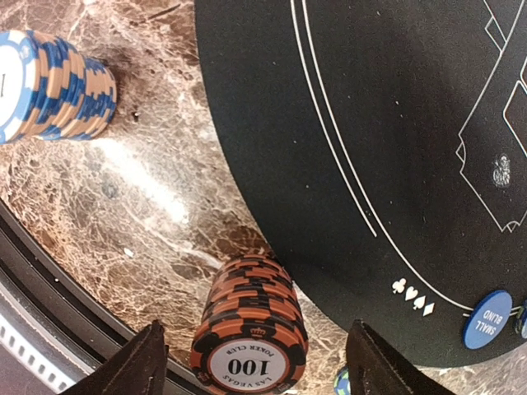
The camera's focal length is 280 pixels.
jaw tips to the blue marker disc @ 489,317 forward along the gripper's axis: 2.8 cm.
the marble @ 137,210 ahead of fingertips along the gripper's axis: 5.0 cm.
the blue marker disc @ 489,317 in-plane gripper correction: 16.4 cm right, then 4.8 cm down.
end effector lateral offset to the marble @ 137,210: 5.7 cm left.
vertical end effector jog to the marble @ 137,210 in wrist frame: 2.7 cm up.
